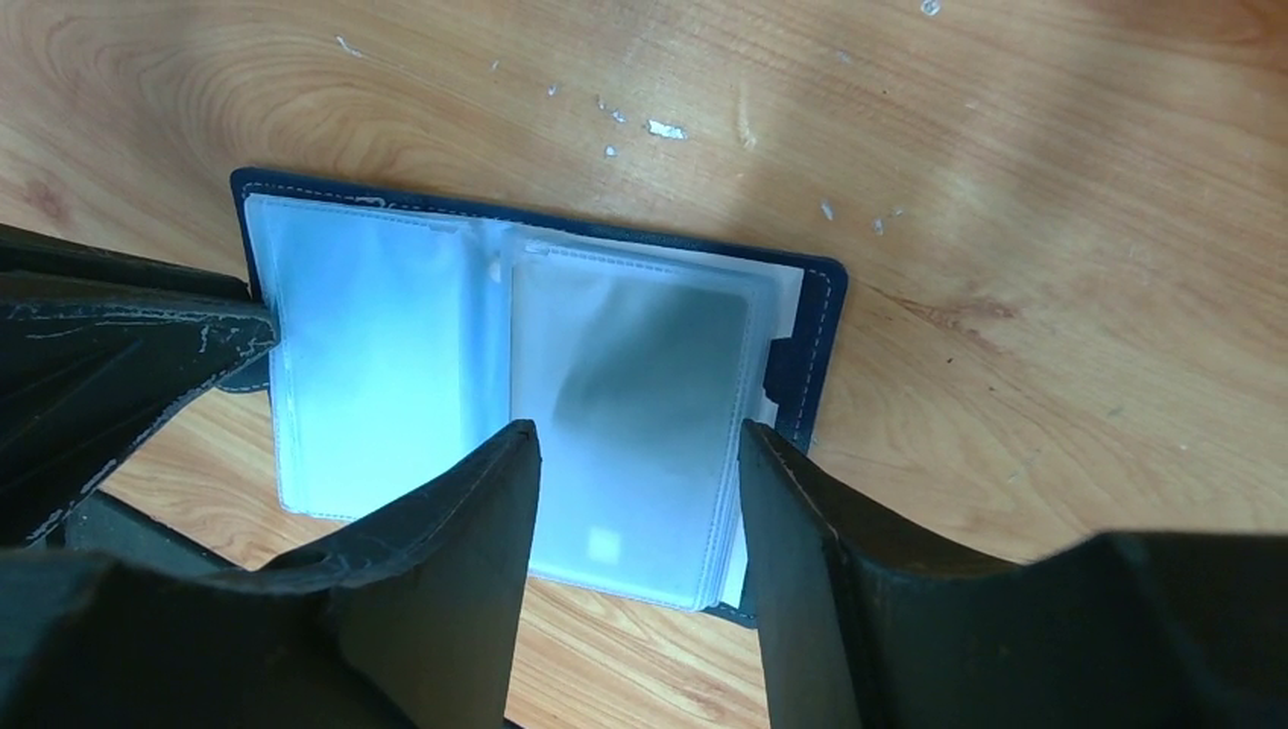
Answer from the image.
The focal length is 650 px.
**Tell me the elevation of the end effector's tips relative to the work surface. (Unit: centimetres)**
roughly 2.1 centimetres

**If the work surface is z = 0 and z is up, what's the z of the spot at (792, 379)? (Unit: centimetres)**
roughly 0.0 centimetres

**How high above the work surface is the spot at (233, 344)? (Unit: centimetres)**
roughly 2.5 centimetres

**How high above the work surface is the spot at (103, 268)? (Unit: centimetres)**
roughly 4.1 centimetres

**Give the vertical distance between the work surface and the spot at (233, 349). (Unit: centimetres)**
roughly 2.5 centimetres

